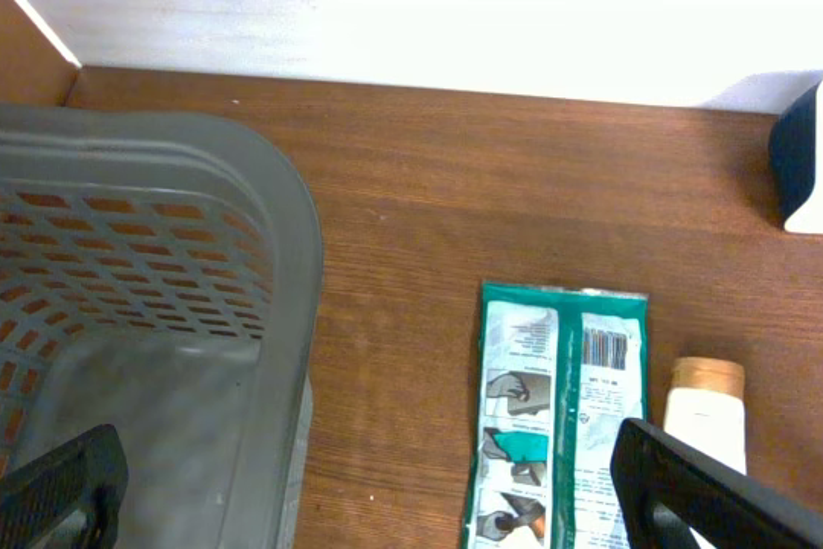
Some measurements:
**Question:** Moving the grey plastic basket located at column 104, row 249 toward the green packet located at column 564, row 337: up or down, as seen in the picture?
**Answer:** Down.

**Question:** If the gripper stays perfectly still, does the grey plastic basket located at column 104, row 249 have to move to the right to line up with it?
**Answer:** Yes.

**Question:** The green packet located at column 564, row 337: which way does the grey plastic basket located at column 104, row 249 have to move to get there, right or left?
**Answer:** Right.

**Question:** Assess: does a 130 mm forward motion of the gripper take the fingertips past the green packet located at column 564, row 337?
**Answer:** No.

